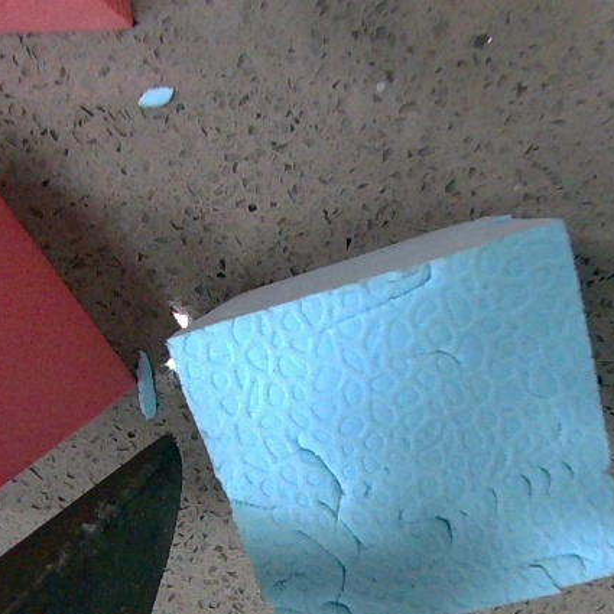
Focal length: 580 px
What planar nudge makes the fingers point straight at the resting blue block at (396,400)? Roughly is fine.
left: 6 mm and up: 19 mm

